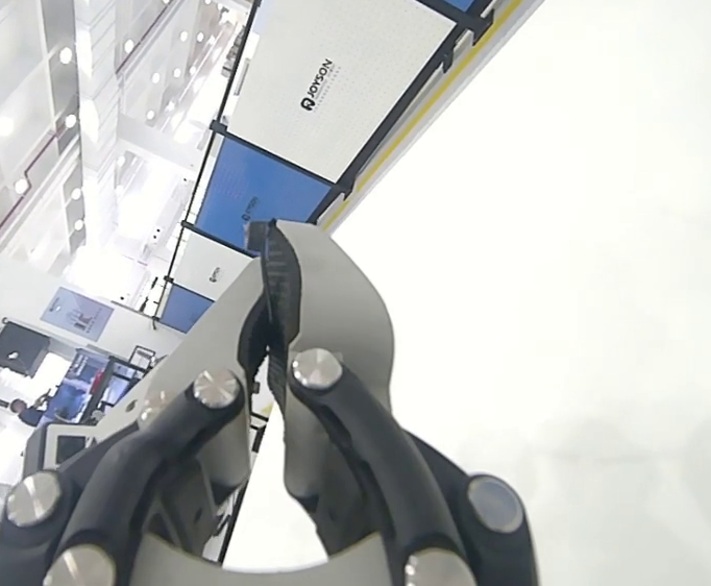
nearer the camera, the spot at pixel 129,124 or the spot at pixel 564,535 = The spot at pixel 564,535.
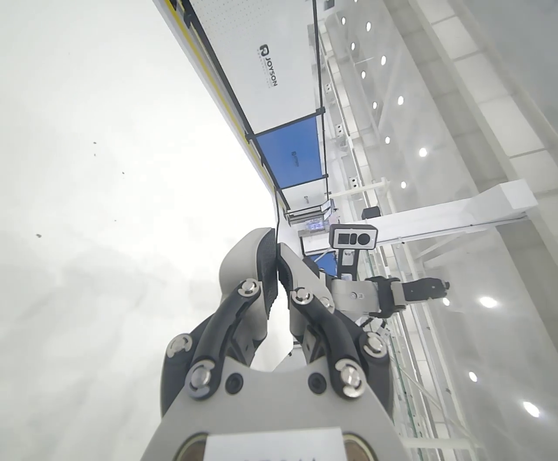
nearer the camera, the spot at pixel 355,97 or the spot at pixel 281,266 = The spot at pixel 281,266.
